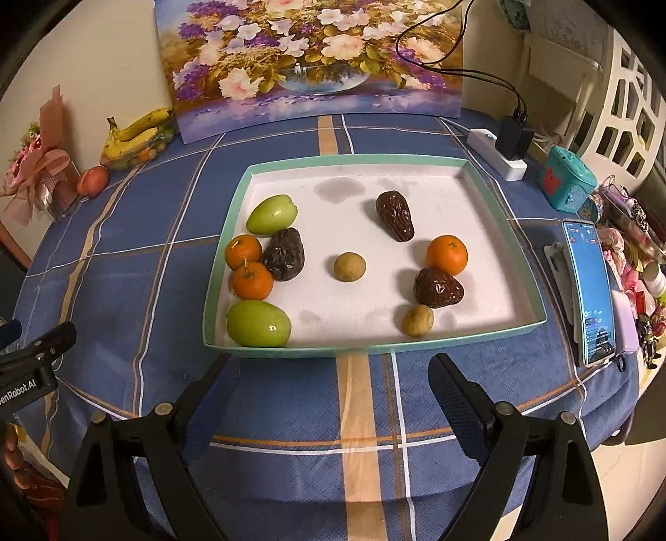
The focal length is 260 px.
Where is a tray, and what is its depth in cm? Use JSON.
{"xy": [334, 316], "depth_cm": 21.3}
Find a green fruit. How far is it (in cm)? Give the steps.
Pixel: (255, 323)
Edges: (258, 300), (258, 347)
Span in pixels = 347 - 300 = 47 px
Physical span ≈ 3.5 cm
Depth = focal length × physical span / span in pixels = 260 × 3.5 / 47 = 19.4 cm
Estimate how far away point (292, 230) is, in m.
0.24
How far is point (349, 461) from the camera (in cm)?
15.3
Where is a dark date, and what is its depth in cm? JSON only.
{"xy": [391, 207], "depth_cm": 23.6}
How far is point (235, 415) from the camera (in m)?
0.17
